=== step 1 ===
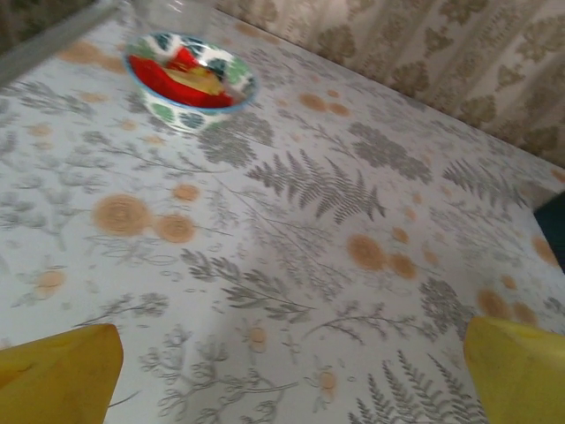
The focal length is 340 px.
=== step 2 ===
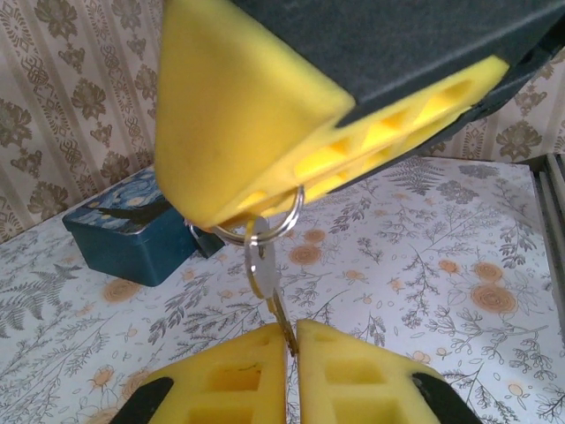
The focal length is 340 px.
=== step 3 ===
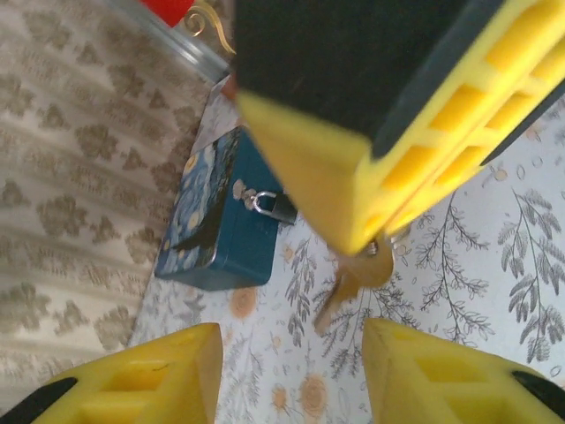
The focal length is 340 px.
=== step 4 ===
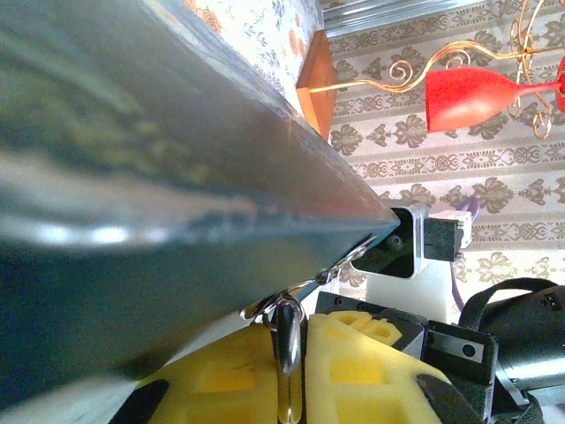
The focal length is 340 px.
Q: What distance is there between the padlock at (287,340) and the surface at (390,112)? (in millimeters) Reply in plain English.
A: Straight line: 715 millimeters.
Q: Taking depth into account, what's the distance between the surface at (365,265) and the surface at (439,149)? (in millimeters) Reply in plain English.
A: Just about 560 millimeters.
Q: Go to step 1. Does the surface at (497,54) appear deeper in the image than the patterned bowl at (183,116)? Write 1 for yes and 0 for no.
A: 1
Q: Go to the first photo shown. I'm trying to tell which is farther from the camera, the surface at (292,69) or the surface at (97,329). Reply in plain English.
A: It would be the surface at (292,69).
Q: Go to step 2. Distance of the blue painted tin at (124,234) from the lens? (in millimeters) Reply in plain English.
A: About 361 millimeters.
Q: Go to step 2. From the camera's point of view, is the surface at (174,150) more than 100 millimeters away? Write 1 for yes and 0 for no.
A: 0
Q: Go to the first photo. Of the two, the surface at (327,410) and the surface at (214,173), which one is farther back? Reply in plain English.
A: The surface at (214,173), it's more distant.
